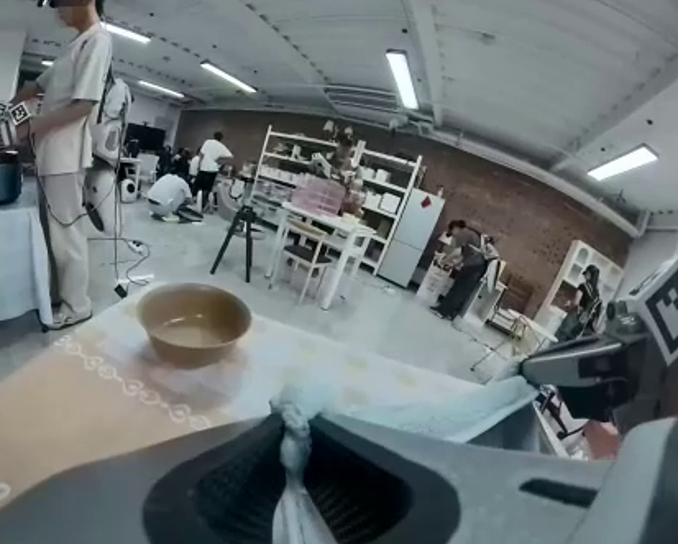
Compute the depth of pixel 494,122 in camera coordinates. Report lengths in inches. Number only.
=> 124.3
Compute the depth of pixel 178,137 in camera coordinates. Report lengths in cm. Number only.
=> 497.6
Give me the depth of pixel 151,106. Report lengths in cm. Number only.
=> 407.6
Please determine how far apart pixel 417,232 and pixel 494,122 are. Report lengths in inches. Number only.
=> 79.3
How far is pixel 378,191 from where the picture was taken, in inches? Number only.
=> 161.6
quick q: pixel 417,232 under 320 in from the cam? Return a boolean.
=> True
